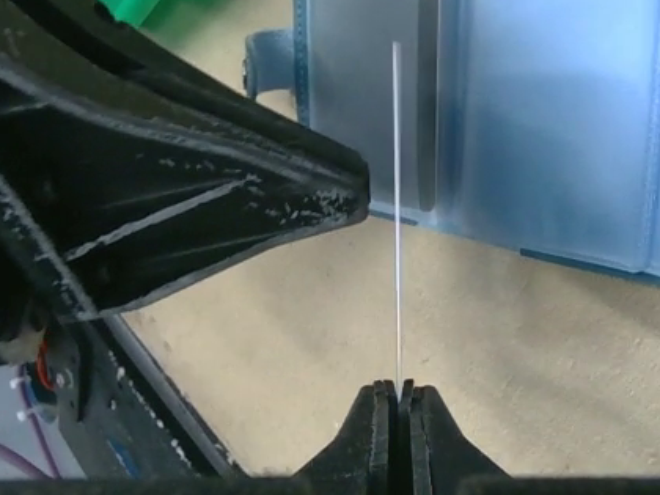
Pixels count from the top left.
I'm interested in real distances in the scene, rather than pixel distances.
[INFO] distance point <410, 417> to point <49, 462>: 0.564 m.
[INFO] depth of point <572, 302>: 0.178 m.
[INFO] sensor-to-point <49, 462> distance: 0.598 m.
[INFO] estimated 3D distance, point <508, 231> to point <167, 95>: 0.097 m.
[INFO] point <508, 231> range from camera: 0.187 m.
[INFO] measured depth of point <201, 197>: 0.179 m.
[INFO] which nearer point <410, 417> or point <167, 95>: Point <410, 417>.
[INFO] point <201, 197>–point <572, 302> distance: 0.101 m.
